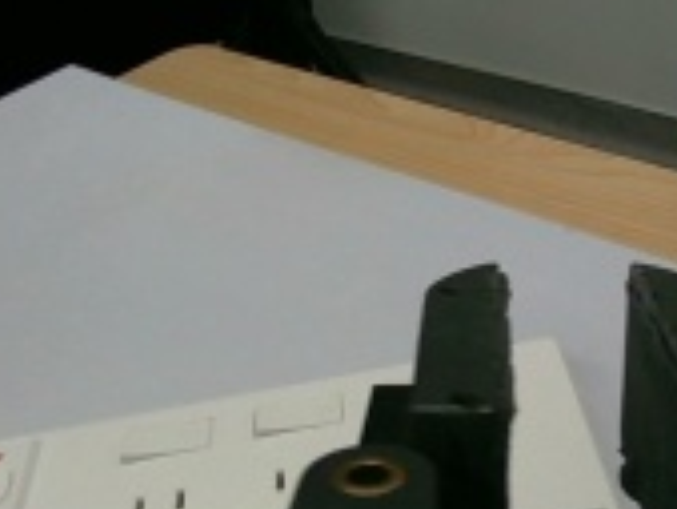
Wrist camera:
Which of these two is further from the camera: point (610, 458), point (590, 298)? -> point (590, 298)
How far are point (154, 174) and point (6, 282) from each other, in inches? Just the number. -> 3.9
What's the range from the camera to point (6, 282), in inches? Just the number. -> 17.4
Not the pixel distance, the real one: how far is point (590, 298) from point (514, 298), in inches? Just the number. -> 1.3
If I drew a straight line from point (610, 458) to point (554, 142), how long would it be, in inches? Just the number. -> 9.8
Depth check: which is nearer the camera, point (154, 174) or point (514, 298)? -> point (514, 298)
